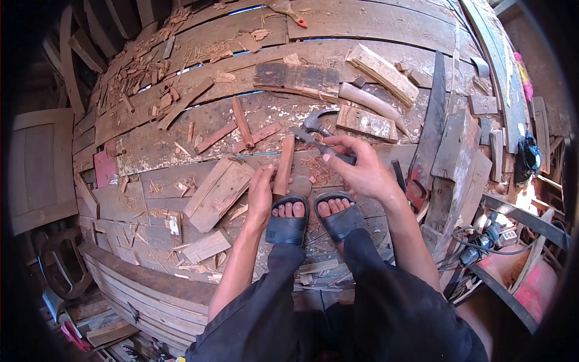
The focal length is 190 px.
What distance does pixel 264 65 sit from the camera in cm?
42.0

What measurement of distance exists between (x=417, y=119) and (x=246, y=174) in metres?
0.515

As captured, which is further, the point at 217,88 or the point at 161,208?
the point at 161,208

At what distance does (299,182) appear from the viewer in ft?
1.630

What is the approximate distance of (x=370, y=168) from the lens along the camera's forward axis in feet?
0.894

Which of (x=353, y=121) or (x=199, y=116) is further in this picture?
(x=199, y=116)

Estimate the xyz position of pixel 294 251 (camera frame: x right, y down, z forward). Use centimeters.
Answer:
(0.1, 14.8, 36.3)

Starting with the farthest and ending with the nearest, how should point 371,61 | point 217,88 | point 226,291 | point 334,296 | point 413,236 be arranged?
point 334,296, point 217,88, point 371,61, point 226,291, point 413,236

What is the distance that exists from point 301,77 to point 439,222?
22.23 inches

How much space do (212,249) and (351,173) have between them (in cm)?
49.7

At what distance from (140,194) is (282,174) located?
593 mm

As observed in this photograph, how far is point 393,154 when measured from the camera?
1.538ft

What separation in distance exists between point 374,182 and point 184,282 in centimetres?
76.7

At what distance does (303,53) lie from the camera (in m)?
0.435

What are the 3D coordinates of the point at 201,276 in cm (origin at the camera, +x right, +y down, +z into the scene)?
(-36.3, 38.3, 59.6)

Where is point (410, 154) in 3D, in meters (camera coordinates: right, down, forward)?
(0.343, -0.074, 0.467)

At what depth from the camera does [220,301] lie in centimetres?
30.0

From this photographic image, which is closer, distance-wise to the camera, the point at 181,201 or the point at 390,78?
the point at 390,78

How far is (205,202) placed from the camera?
47.5cm

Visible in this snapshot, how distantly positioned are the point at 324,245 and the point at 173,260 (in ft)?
1.978

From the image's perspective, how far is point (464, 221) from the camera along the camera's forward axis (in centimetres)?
45.2

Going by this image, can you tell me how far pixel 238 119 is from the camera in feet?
1.502

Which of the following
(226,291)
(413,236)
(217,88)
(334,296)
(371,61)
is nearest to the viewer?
(413,236)
